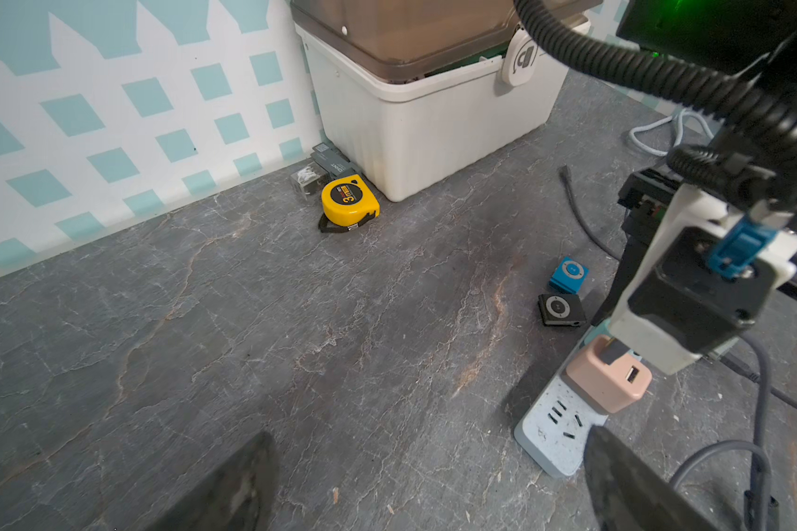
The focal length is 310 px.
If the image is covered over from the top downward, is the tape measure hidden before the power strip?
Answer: yes
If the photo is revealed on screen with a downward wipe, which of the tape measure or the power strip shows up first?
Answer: the tape measure
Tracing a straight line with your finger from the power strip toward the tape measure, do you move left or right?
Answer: left
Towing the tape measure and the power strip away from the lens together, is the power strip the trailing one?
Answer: yes
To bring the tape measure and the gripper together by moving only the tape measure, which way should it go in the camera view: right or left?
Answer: right
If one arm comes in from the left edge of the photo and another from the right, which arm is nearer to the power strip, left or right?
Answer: right
